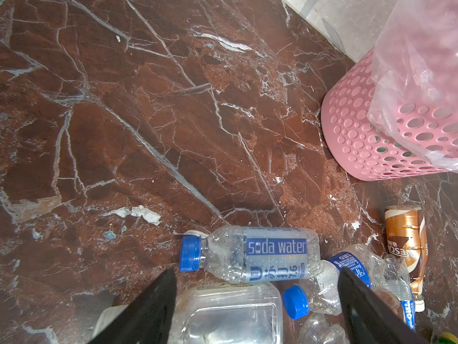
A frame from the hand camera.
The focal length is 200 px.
<question>From the gripper's fingertips, which is farther away: the blue-labelled bottle at (244,254) or the orange-brown bottle at (406,232)?</question>
<answer>the orange-brown bottle</answer>
<question>Against the orange-brown bottle at (406,232), is the dark blue label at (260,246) positioned right or left in this shot?</question>
<answer>left</answer>
<question>What is the depth of the orange-brown bottle at (406,232) relative to the dark blue label, as seen from the camera: farther or closer?</question>
<answer>farther</answer>
